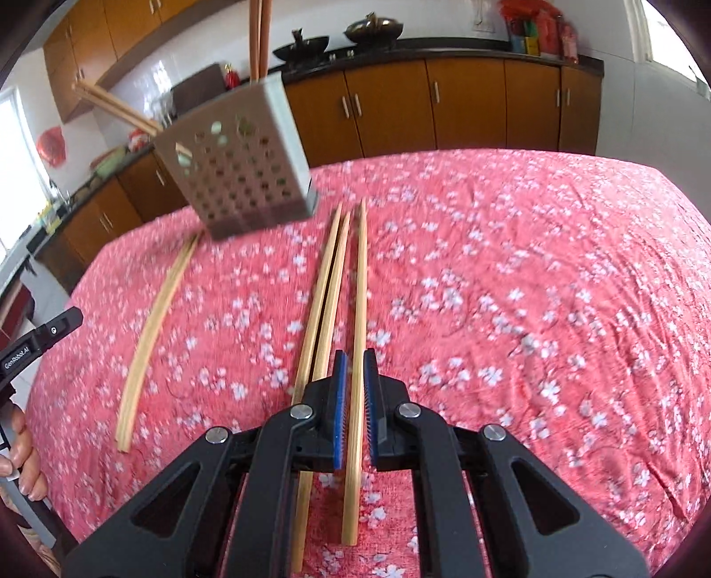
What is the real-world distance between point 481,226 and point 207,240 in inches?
11.34

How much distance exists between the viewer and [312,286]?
0.20 metres

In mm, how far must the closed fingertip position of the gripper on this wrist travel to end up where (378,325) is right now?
39

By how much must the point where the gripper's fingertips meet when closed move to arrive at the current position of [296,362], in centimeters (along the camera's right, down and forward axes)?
(-3.6, 0.7, 2.8)

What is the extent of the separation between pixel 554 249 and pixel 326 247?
18.4 cm

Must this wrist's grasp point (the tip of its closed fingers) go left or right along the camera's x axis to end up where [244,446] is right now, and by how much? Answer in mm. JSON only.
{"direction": "left", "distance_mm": 34}

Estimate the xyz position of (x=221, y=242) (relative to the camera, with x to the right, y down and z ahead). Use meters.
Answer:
(-0.145, -0.051, 0.273)

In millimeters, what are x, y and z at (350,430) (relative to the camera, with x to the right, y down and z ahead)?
(-2, 69, 122)

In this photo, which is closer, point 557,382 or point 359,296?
point 557,382

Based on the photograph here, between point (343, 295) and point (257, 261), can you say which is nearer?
point (343, 295)

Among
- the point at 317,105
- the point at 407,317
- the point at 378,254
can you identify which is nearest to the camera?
the point at 407,317

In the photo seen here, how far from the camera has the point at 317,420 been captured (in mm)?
77

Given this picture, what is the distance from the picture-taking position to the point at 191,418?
0.14 m

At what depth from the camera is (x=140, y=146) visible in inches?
51.40

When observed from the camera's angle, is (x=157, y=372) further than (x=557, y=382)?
Yes

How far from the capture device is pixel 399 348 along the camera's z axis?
5.91 inches

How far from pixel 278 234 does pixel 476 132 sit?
4.410ft

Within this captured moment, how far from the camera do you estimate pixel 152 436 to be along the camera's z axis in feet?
0.44

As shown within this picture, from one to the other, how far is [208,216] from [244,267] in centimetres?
8.5

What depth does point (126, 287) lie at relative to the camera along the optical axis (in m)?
0.27

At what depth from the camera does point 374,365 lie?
0.10 metres

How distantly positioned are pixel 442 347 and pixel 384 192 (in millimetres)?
180

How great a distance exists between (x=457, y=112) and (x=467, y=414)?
1.39 metres

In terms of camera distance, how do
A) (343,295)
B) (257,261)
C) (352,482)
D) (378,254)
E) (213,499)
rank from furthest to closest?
(257,261) > (378,254) > (343,295) > (352,482) > (213,499)

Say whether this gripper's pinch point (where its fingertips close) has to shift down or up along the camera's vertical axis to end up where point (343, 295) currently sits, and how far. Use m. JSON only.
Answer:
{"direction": "up", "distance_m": 0.032}

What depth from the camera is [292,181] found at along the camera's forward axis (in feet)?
0.76

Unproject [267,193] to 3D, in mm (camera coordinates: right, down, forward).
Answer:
(-83, -90, 239)
